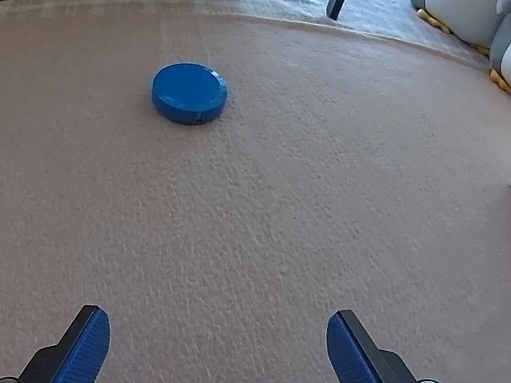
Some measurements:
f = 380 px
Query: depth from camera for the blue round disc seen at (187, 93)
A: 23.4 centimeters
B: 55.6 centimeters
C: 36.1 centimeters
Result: A: 23.4 centimeters
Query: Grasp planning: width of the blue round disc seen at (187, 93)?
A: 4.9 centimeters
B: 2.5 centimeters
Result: A: 4.9 centimeters
